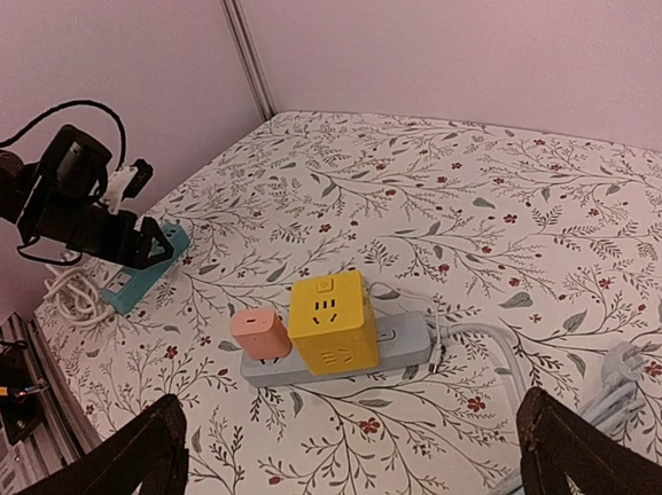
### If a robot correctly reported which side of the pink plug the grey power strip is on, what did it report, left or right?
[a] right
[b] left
[a]

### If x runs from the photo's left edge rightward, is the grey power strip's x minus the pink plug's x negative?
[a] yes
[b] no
[b]

